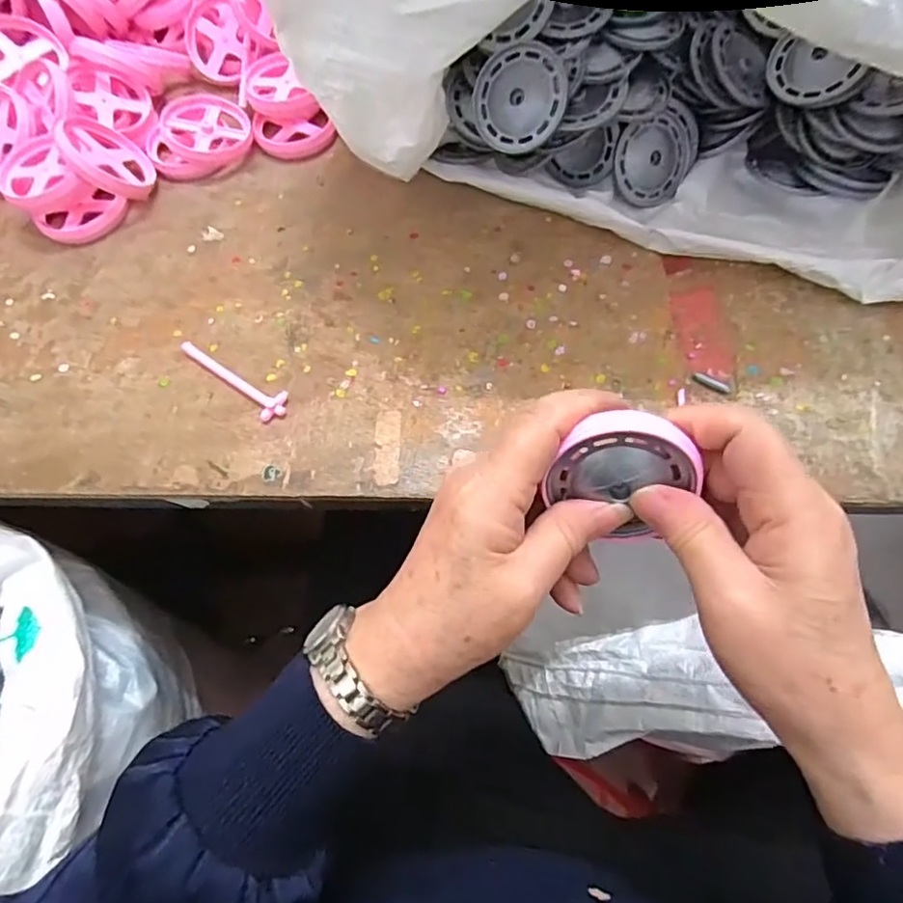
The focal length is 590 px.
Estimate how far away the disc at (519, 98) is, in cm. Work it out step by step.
Endpoints: (522, 41), (521, 154)
True span ≈ 6.7 cm
Span in the image = √((522 - 521)² + (154 - 41)²) = 113 px
Depth = focal length × true span / span in the image = 590 × 6.7 / 113 = 35.0 cm
